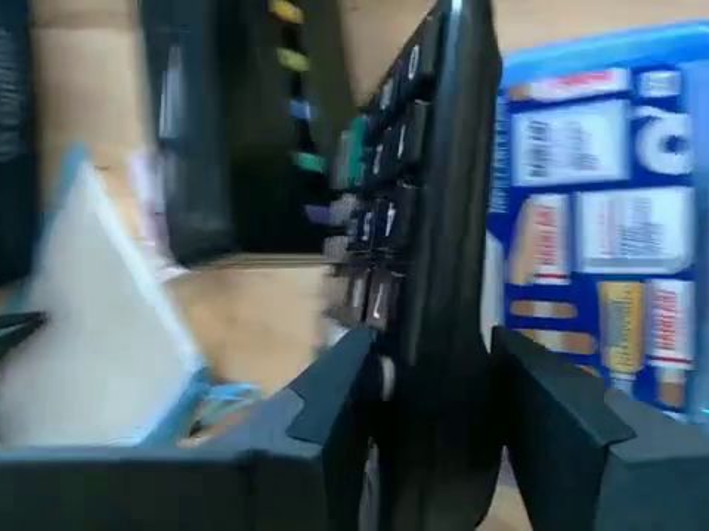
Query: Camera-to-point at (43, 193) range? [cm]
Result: 39.2 cm
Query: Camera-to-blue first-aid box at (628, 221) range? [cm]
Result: 13.7 cm
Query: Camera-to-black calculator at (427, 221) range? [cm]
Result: 8.3 cm
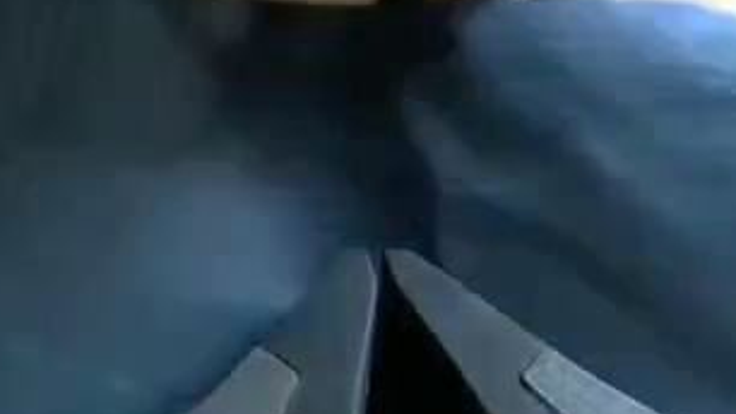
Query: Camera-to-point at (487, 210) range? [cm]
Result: 12.7 cm
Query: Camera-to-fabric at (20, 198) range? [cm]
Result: 12.5 cm
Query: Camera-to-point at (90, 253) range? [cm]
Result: 12.0 cm
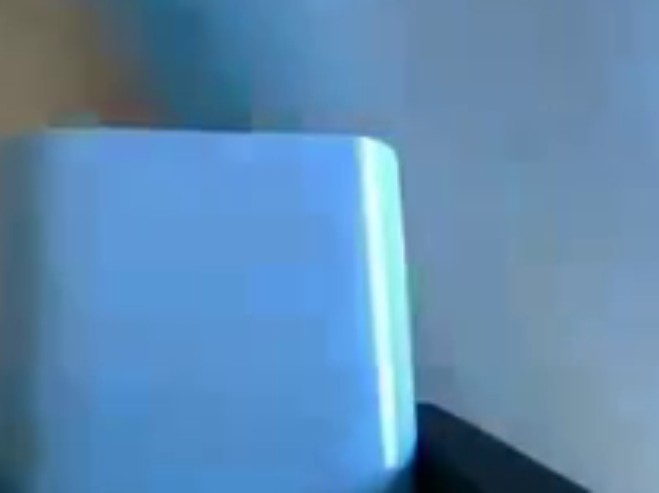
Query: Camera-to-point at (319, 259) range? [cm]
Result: 9.5 cm
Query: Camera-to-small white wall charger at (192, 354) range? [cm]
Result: 8.9 cm
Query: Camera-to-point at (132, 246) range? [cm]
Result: 8.9 cm
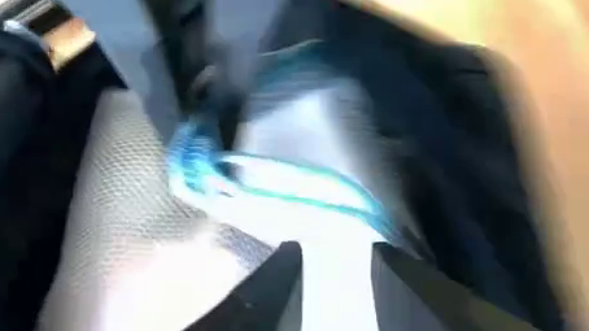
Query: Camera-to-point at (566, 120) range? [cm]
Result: 19.4 cm
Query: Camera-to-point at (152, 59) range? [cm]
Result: 12.7 cm
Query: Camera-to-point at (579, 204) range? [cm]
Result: 17.7 cm
